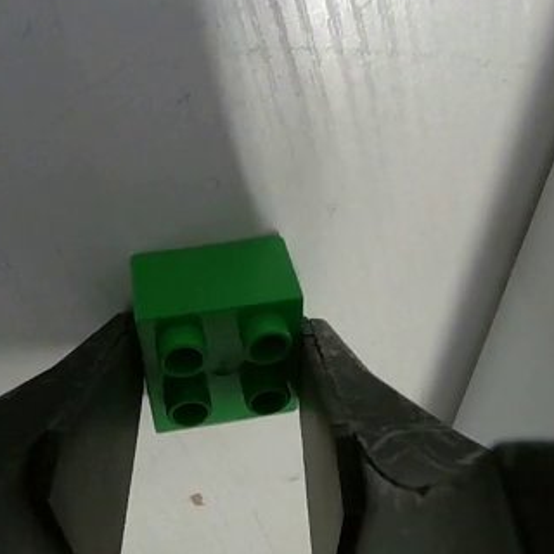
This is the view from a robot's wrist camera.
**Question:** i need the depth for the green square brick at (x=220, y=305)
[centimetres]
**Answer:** about 13 centimetres

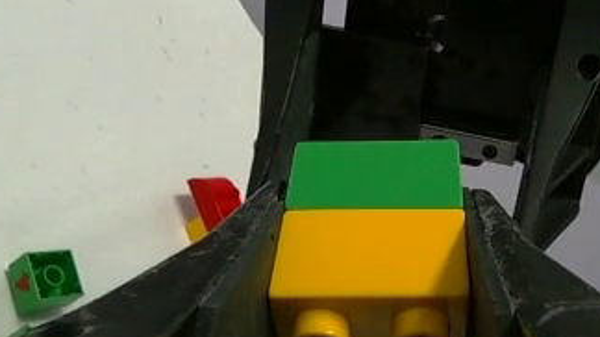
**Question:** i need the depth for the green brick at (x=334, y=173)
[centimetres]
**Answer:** about 14 centimetres

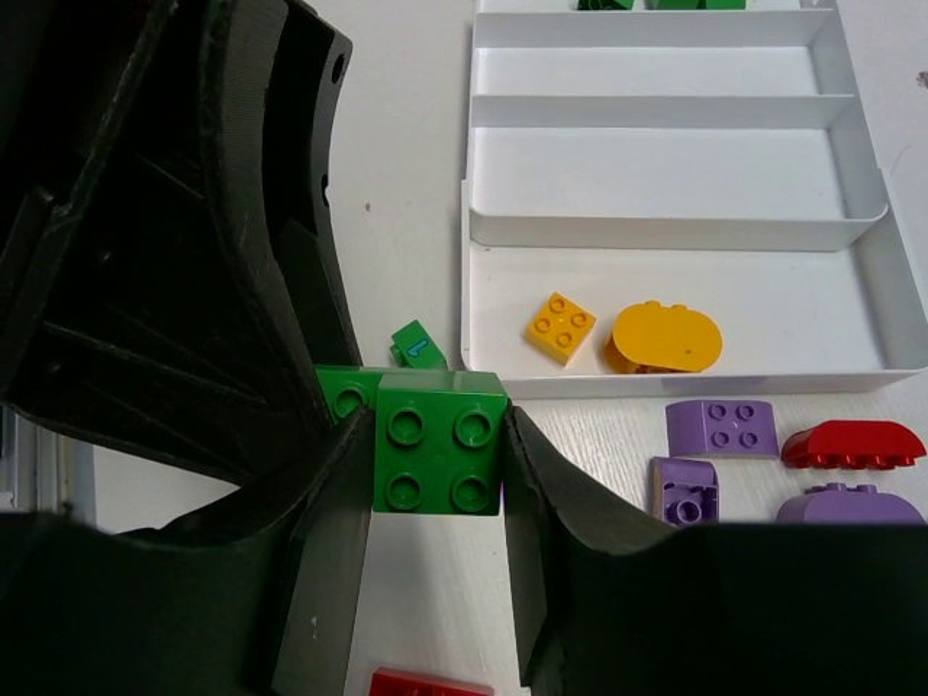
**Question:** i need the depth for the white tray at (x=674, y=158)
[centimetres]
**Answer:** about 41 centimetres

